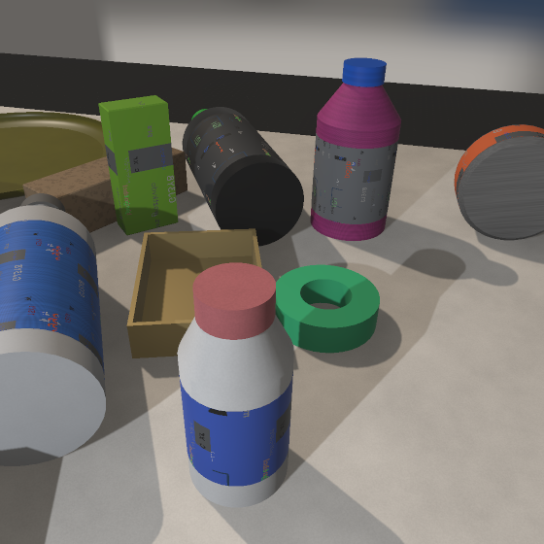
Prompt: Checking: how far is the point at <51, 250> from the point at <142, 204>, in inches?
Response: 6

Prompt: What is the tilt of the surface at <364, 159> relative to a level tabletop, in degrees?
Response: 90

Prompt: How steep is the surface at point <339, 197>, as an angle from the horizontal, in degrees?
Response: 90

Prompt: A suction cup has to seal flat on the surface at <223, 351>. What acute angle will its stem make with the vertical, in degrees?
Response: 64

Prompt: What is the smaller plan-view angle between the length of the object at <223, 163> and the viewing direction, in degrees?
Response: 19

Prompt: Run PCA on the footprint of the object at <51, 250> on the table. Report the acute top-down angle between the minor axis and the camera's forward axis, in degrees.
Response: 73

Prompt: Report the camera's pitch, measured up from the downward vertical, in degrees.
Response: 56

